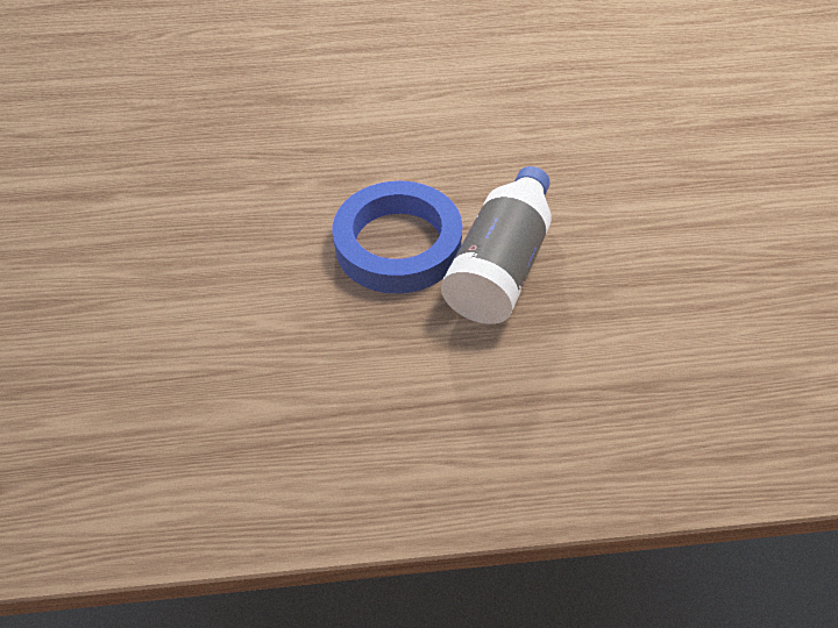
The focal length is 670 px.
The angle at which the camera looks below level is 53°.
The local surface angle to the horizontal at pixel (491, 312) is 90°.
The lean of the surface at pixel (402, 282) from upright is 0°.
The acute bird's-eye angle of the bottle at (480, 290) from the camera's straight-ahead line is 24°.
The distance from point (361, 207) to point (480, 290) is 145 millimeters.
